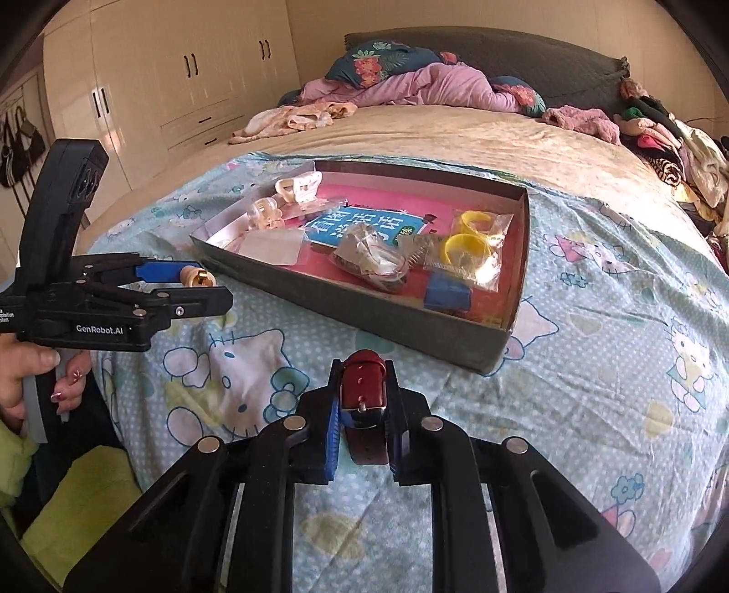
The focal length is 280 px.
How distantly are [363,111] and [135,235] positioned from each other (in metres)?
1.10

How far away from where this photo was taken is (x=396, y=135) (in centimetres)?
62.2

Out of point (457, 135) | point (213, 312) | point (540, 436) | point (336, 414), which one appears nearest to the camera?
point (336, 414)

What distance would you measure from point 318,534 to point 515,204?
1.140ft

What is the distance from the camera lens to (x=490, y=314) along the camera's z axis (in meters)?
0.18

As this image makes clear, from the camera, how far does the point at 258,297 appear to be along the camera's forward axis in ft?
0.74

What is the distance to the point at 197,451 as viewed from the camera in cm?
5.7

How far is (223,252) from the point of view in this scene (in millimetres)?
220

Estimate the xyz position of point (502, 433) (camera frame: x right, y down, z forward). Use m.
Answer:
(0.079, 0.075, 0.131)

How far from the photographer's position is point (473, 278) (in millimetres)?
168

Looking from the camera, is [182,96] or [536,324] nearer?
[536,324]

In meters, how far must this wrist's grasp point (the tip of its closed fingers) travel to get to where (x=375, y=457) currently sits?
0.04

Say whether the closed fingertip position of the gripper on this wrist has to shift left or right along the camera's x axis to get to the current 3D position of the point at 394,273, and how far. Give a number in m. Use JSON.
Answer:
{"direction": "right", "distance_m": 0.021}

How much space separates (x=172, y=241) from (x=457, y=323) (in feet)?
1.18

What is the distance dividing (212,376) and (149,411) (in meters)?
0.06

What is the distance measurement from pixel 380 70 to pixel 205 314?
57.86 inches

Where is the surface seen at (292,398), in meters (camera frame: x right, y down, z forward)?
(-0.043, 0.061, 0.163)

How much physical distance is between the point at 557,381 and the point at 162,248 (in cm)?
45.1

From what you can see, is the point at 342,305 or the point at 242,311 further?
the point at 242,311

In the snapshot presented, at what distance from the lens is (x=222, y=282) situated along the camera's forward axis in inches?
9.71

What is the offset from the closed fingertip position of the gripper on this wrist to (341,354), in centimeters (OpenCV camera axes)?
(-1.5, -0.1, 5.2)

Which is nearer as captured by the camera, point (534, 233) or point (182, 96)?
point (534, 233)

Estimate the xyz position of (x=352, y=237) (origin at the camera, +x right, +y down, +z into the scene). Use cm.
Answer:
(-0.8, -5.0, 22.0)

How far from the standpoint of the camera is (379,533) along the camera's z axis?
0.10m

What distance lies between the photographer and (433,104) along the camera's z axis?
114.7 centimetres

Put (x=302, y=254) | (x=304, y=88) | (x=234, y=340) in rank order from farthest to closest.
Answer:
(x=304, y=88) > (x=302, y=254) > (x=234, y=340)

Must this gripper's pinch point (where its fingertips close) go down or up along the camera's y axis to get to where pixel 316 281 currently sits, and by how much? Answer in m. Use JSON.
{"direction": "up", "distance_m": 0.048}
